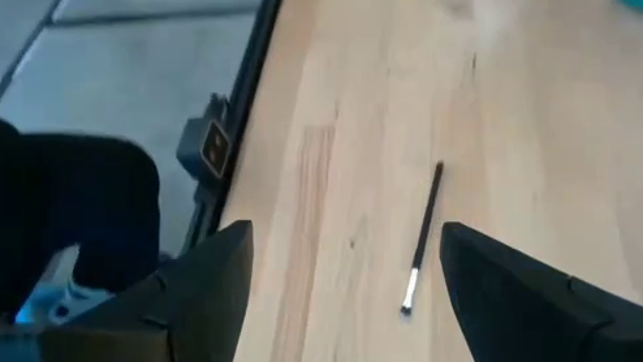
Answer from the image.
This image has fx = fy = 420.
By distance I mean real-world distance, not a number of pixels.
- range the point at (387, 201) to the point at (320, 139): 9.5 cm
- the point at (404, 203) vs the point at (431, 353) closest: the point at (431, 353)
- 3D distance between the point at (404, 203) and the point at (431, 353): 12.3 cm
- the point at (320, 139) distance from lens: 42.4 cm
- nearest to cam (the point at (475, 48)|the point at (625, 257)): the point at (625, 257)
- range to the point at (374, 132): 41.7 cm
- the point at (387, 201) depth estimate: 37.8 cm
